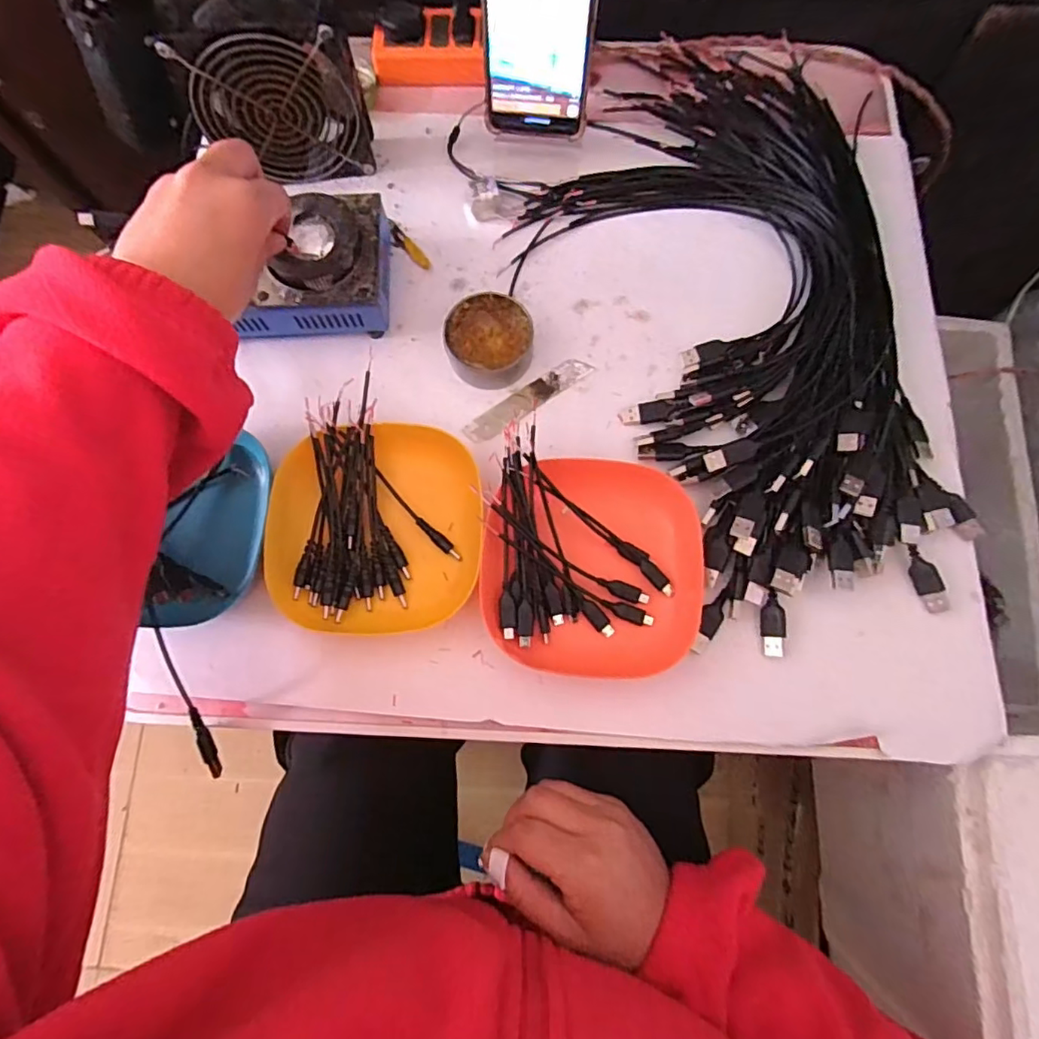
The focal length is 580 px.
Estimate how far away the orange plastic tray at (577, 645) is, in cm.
38.0
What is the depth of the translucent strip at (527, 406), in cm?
42.8
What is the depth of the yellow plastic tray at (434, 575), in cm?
38.8
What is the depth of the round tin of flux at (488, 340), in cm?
42.3
